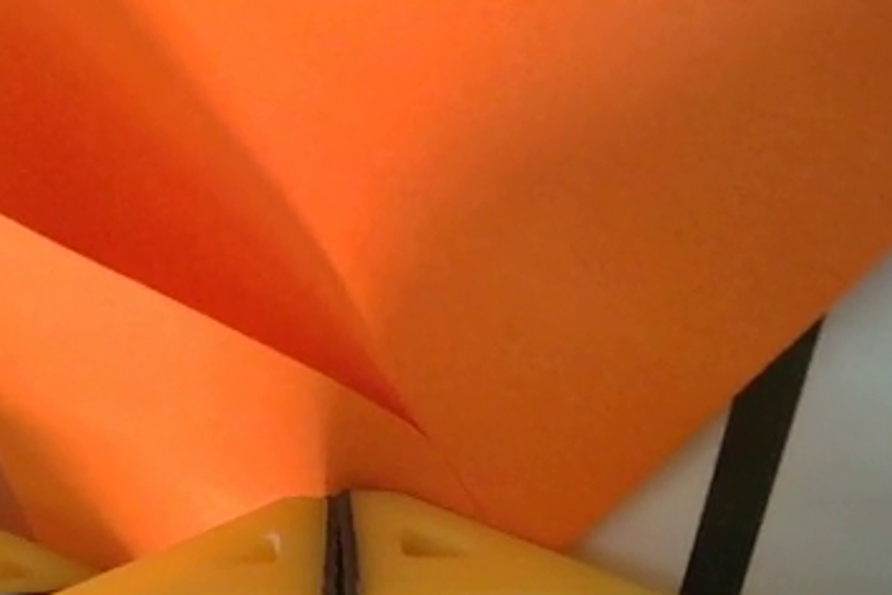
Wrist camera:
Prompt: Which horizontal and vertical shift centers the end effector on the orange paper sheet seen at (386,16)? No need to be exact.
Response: right by 0 cm / up by 5 cm

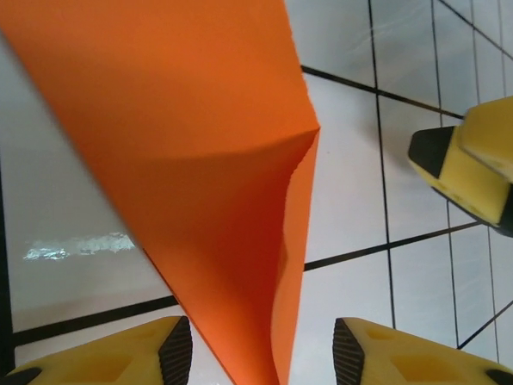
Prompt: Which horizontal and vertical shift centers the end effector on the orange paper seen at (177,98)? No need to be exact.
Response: left by 3 cm / up by 5 cm

